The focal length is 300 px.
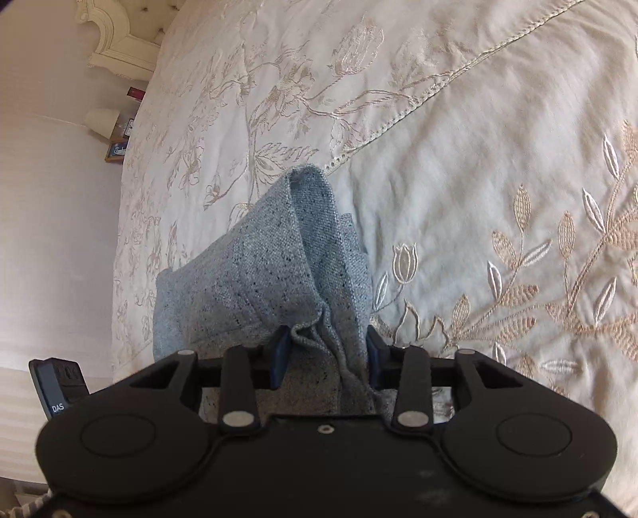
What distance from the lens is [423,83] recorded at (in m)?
0.155

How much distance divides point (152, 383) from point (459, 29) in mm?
244

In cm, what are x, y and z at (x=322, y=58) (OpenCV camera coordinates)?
(-0.6, -18.5, 22.4)

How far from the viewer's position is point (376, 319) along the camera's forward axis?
0.477 ft

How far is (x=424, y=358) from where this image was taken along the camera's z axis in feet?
0.283

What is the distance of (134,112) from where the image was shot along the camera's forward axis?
1534mm

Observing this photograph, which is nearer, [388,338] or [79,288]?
[388,338]

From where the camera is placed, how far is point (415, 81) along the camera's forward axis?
0.159 metres

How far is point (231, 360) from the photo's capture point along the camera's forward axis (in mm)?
82

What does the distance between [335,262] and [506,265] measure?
77 millimetres

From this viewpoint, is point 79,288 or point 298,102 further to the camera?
point 79,288

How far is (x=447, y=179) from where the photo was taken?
13.7cm

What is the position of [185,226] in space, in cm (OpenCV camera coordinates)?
(-18.5, -4.8, 35.3)

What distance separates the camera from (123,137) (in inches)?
61.27

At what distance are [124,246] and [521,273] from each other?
86.2 centimetres

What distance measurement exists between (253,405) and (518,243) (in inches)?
4.57

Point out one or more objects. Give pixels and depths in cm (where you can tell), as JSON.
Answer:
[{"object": "pants", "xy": [279, 271]}, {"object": "small lamp", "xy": [102, 120], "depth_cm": 136.5}, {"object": "cream headboard", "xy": [116, 44]}]

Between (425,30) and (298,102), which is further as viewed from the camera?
(298,102)
